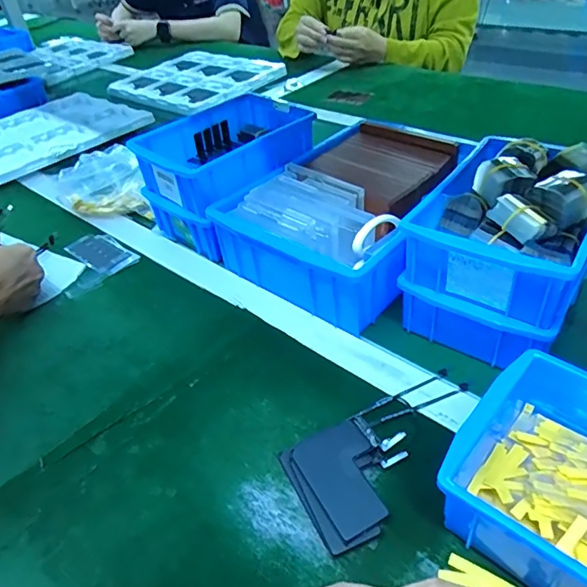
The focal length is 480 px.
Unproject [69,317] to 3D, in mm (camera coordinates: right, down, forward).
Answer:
(-248, 27, 537)

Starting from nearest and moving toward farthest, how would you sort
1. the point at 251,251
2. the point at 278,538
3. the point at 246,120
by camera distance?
the point at 278,538, the point at 251,251, the point at 246,120

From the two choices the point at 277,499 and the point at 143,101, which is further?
the point at 143,101

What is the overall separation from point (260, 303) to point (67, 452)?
23.1 cm

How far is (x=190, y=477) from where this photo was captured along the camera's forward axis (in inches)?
14.39

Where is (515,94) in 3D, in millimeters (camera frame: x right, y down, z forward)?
(405, -363, 885)

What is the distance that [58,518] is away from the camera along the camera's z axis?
350 millimetres

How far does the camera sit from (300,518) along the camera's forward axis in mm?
337

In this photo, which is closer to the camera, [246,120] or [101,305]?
[101,305]

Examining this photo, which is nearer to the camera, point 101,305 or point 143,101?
point 101,305

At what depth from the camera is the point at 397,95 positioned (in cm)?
98.3

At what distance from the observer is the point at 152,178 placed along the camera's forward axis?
588mm

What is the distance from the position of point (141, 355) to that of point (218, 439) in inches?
5.28

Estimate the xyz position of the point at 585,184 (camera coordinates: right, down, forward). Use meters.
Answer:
(0.234, -0.087, 0.388)

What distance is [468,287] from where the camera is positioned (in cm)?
39.3

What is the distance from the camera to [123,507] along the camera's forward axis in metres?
0.353

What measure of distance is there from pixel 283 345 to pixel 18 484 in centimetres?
24.1

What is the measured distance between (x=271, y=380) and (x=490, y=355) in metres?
0.191

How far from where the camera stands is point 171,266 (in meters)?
0.588

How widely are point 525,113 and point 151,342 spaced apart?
73.1 cm

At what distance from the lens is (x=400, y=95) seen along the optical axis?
0.979m

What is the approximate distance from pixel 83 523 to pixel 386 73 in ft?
3.468

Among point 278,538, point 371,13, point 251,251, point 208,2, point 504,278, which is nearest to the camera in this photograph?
point 278,538
